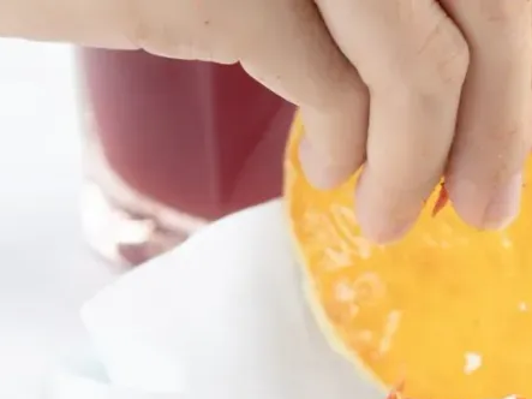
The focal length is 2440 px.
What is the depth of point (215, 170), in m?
0.543
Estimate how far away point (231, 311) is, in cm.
48.0
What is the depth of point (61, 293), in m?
0.571
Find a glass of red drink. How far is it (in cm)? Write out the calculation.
Position in the image: (173, 149)
Edge pixels: (82, 201), (276, 97)
Apparent span = √((276 − 82)² + (201 − 97)²) = 220 px
True span ≈ 4.9 cm
Distance = focal length × true span ÷ apparent span = 2440 × 4.9 ÷ 220 = 54.3 cm
